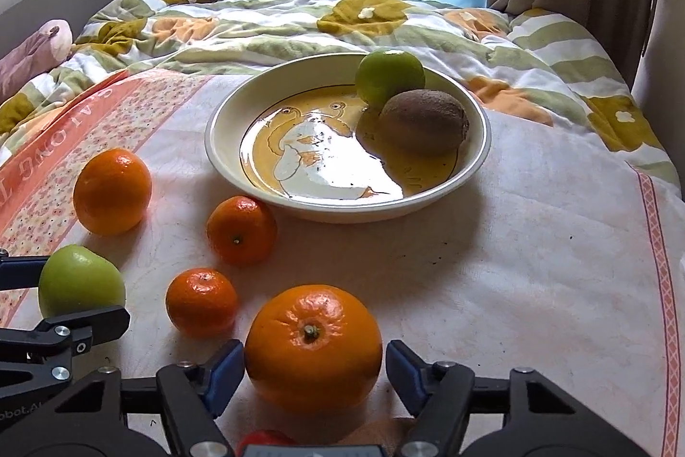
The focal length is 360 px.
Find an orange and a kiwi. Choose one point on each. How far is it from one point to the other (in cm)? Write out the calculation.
Orange: pixel (313, 343), depth ≈ 11.9 cm
Kiwi: pixel (423, 121), depth ≈ 21.1 cm
Difference across the image ≈ 13.7 cm
Depth difference = 21.1 − 11.9 = 9.2 cm
Distance = √(difference across the image² + depth difference²) = √(13.7² + 9.2²) = 16.5 cm
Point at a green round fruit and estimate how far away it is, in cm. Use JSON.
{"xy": [76, 282], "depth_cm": 15.1}
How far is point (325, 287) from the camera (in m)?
0.137
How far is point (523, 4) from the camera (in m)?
0.766
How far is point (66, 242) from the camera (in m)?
0.241
